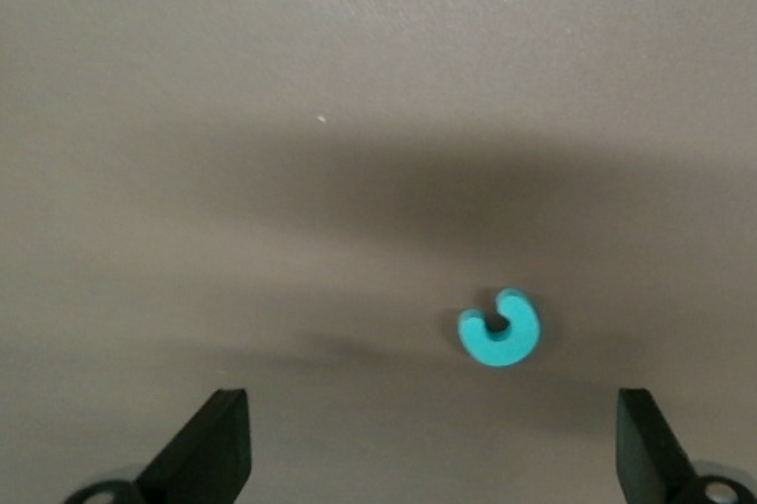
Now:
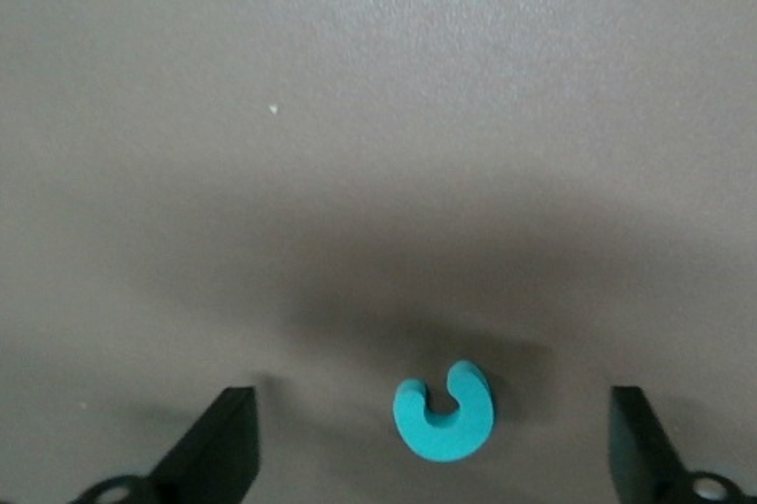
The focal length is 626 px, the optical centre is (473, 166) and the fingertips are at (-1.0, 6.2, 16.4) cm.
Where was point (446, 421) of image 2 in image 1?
[501, 335]
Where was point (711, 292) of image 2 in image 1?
[694, 200]
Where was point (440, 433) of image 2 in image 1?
[498, 345]
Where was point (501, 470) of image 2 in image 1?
[550, 364]
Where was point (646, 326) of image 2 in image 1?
[648, 237]
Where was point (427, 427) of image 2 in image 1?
[487, 342]
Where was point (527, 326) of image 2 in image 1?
[553, 251]
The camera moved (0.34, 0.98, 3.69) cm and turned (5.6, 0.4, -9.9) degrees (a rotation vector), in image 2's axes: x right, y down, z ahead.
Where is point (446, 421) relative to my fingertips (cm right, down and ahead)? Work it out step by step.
Same point in image 1: (501, 335)
Lens distortion: small
Corrected for the turn = (501, 335) rotated by (-5.6, -0.4, 9.9) degrees = (462, 404)
Disparity in y = 404 - 421 = -17 px
Pixels from centre = 404 - 166 = 238 px
Depth = (focal length · move down - pixels from centre · move ahead) / disparity = (626 · 0.98 - 238 · 3.69) / (-17) = (613.48 - 878.22) / (-17) = -264.74 / (-17) = 15.6 cm
Right of the camera = (x - centre x) · depth / focal length = (446 - 473) · 15.6 / 626 = -0.7 cm
Down from the camera = (y - centre y) · depth / focal length = (421 - 166) · 15.6 / 626 = 6.4 cm
Offset = (right, down, depth) - fingertips = (-0.7, 6.4, 15.6) - (-1.0, 6.2, 16.4) = (0.3, 0.2, -0.8) cm
Is that point where the fingertips would close? yes
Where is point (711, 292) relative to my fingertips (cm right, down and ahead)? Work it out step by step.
Same point in image 1: (694, 200)
Lens distortion: small
Corrected for the turn = (694, 200) rotated by (-5.6, -0.4, 9.9) degrees = (677, 299)
Disparity in x = 677 - 711 = -34 px
Pixels from centre = 677 - 473 = 204 px
Depth = (focal length · move right - pixels from centre · move ahead) / disparity = (626 · 0.34 - 204 · 3.69) / (-34) = (212.84 - 752.76) / (-34) = -539.92 / (-34) = 15.9 cm
Right of the camera = (x - centre x) · depth / focal length = (711 - 473) · 15.9 / 626 = 6.0 cm
Down from the camera = (y - centre y) · depth / focal length = (292 - 166) · 15.9 / 626 = 3.2 cm
Offset = (right, down, depth) - fingertips = (6.0, 3.2, 15.9) - (-1.0, 6.2, 16.4) = (7.0, -3.0, -0.5) cm
Is that point where the fingertips would close? no
